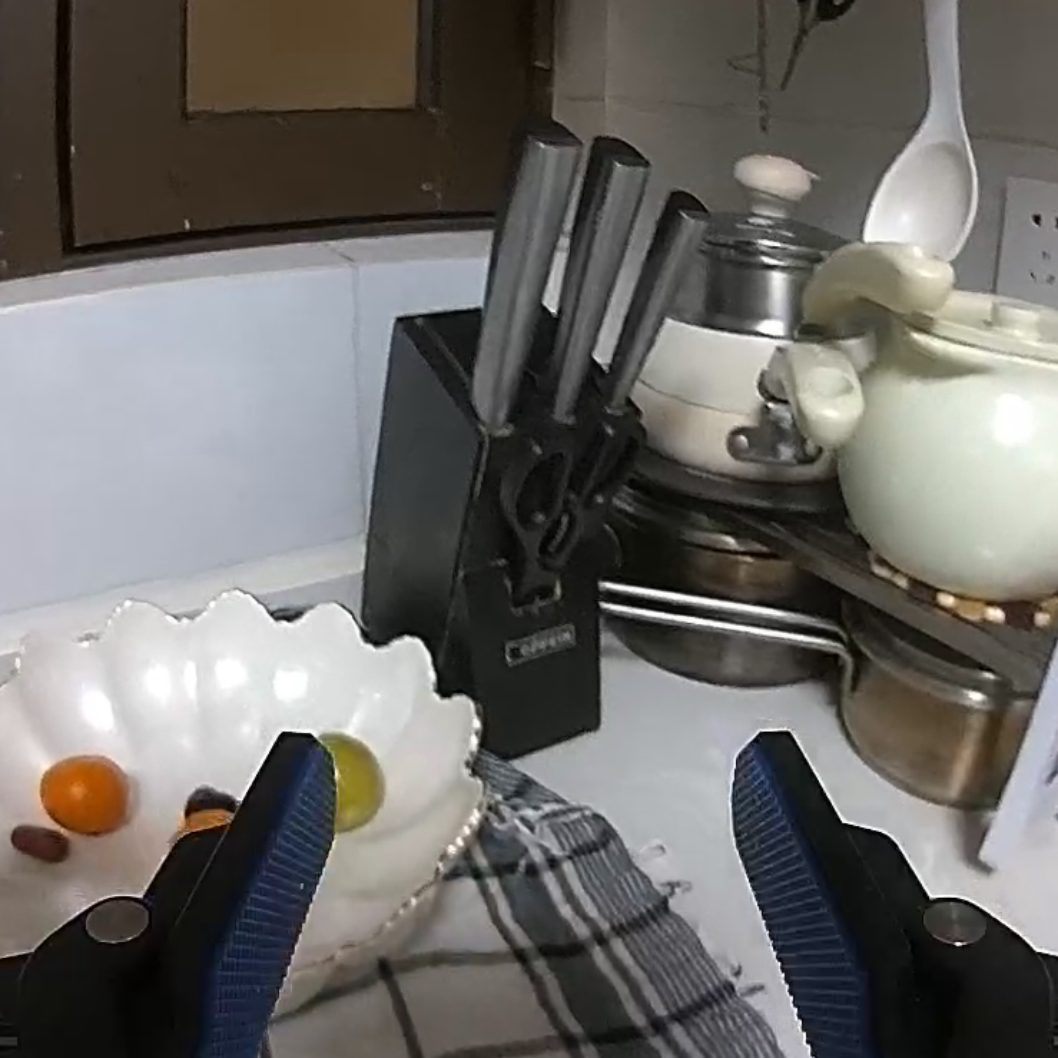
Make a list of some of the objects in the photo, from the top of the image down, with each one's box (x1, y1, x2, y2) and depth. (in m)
- stainless steel pot: [673, 200, 845, 342]; 0.480 m
- black knife block: [362, 309, 610, 759]; 0.440 m
- black scissors: [500, 418, 640, 604]; 0.405 m
- stainless steel pot: [608, 488, 839, 687]; 0.531 m
- stainless steel pot: [601, 581, 1035, 809]; 0.422 m
- green fruit: [319, 733, 385, 833]; 0.401 m
- orange fruit: [39, 754, 132, 836]; 0.376 m

